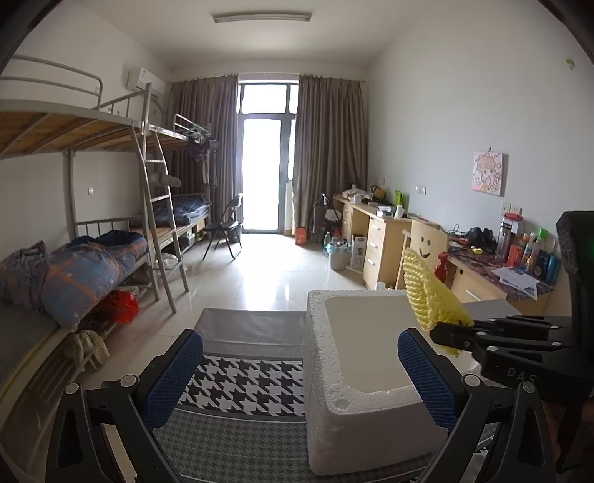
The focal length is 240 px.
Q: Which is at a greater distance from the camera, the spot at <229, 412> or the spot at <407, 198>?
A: The spot at <407, 198> lies farther out.
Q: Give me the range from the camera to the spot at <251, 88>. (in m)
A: Roughly 3.35 meters.
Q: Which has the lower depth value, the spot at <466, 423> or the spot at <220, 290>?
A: The spot at <466, 423> is nearer.
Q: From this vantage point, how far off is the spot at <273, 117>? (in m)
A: Looks like 3.51 meters.
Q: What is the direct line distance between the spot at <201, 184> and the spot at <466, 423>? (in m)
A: Roughly 3.90 meters.
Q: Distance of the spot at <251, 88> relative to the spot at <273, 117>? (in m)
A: About 0.70 meters, straight-line.
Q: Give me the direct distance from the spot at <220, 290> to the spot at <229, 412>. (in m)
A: Close to 1.94 meters.
